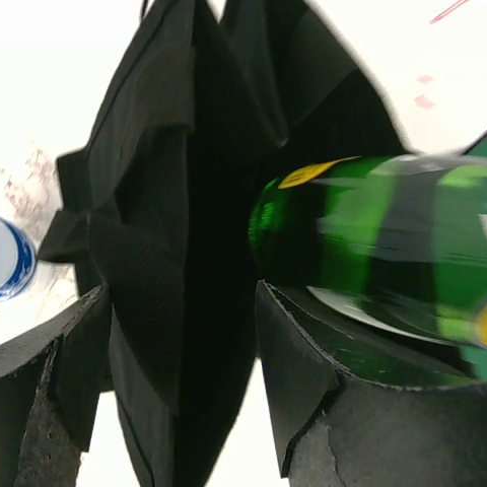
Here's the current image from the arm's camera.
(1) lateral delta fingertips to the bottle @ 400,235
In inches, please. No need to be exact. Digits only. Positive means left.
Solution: -3
